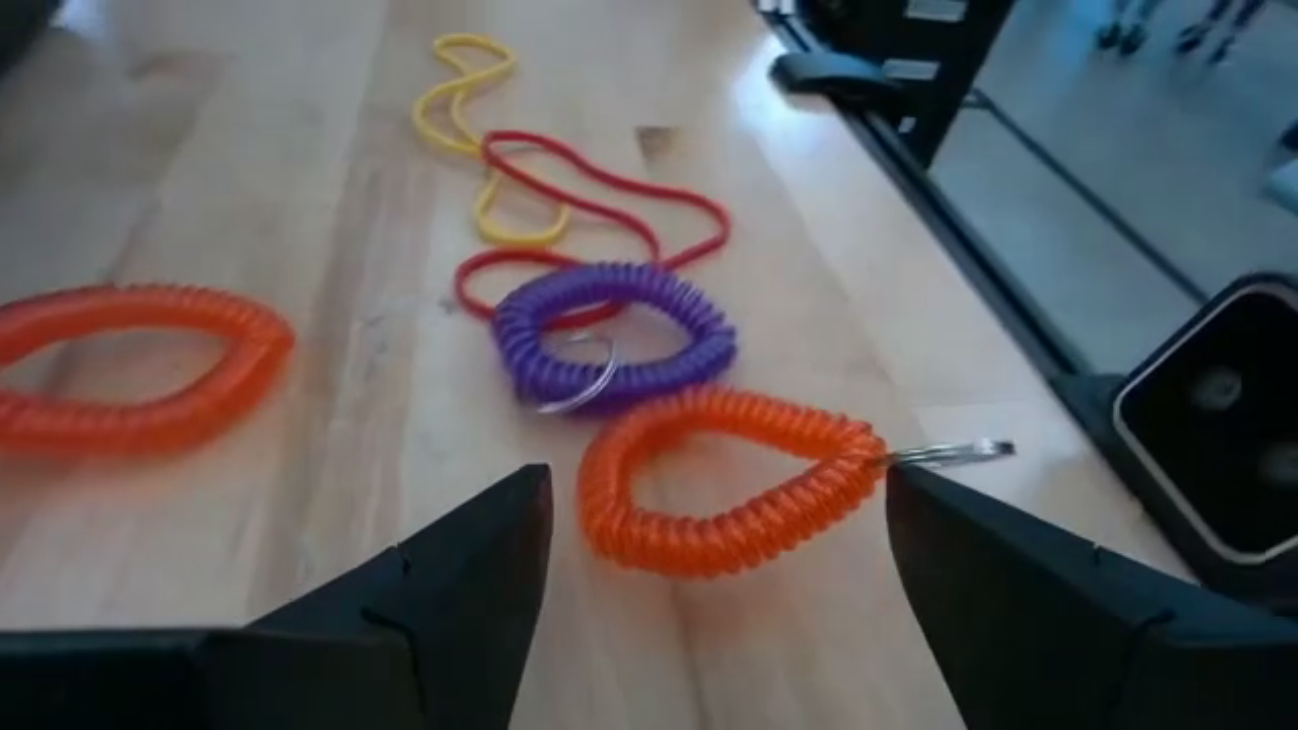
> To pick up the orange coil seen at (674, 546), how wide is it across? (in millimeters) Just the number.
50
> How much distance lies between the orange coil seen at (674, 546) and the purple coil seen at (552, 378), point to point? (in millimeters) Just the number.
50
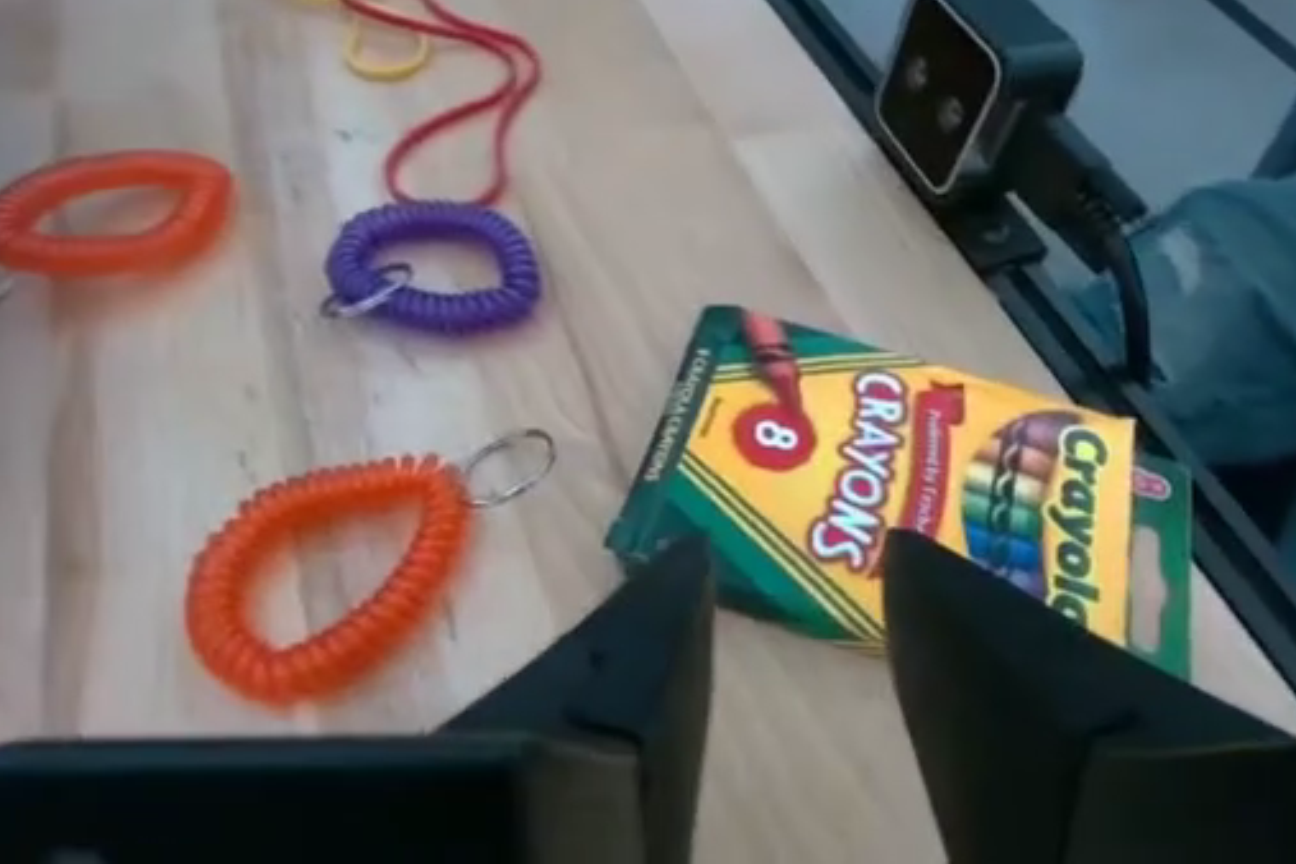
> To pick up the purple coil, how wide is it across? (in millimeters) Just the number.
53
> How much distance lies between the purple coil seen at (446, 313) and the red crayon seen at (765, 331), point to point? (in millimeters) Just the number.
78
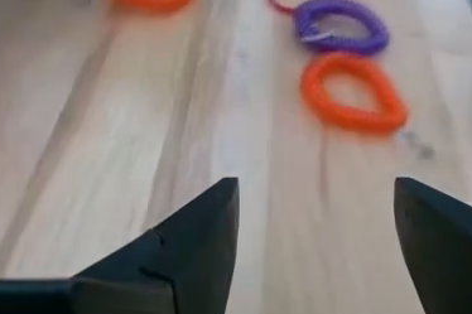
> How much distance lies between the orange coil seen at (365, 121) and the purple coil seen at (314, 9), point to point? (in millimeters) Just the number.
83
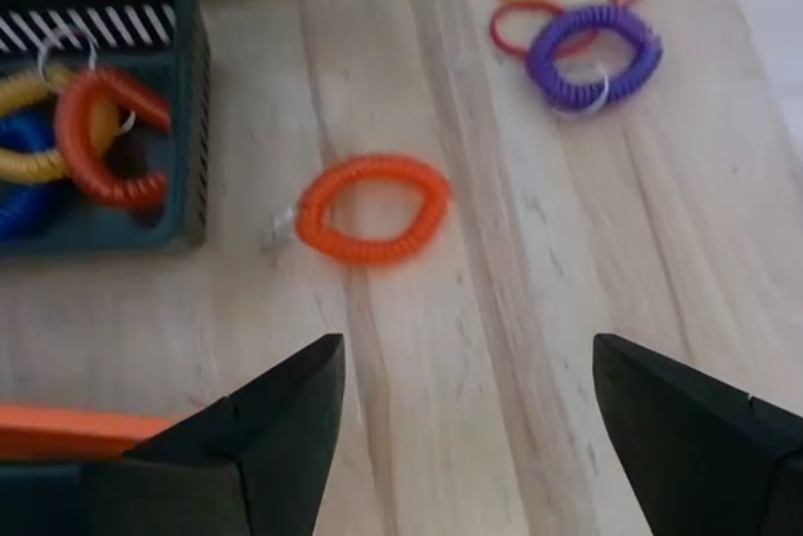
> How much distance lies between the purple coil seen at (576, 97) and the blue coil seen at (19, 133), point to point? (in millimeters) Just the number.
212
